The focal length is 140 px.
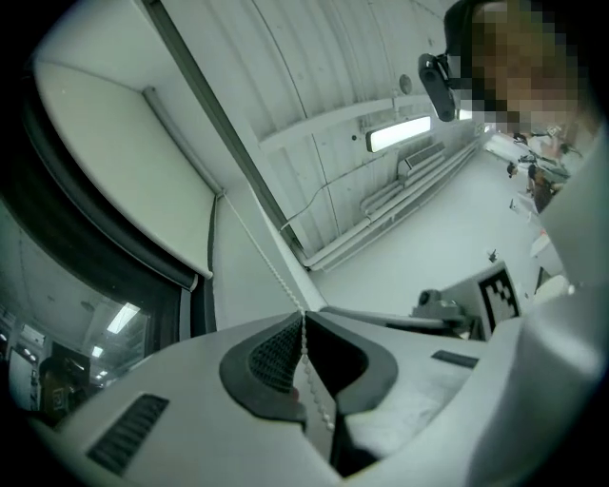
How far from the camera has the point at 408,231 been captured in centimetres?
178.7

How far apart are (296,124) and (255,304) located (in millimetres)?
1121

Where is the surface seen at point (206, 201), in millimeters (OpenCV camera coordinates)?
(-494, -214, 624)

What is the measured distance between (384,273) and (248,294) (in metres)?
1.792

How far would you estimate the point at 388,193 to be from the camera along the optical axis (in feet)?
5.799

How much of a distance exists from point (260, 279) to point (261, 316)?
92mm

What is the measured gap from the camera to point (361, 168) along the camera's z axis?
60.02 inches

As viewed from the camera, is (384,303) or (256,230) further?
(384,303)

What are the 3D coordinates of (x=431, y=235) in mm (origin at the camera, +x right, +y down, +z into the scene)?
(1761, -115, 1615)

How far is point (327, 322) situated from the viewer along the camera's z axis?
0.273ft

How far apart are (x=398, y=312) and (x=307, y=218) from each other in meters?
1.535

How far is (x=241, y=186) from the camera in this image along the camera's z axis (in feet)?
2.488

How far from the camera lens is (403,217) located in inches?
72.81

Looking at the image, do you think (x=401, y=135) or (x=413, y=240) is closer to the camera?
(x=401, y=135)

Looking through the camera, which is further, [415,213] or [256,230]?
[415,213]

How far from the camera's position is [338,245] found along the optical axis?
162.2 cm

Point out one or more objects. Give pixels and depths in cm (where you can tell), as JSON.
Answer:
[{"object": "ribbed ceiling", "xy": [314, 56]}, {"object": "strip light", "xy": [401, 133], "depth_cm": 104.9}]

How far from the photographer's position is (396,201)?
1.647 m
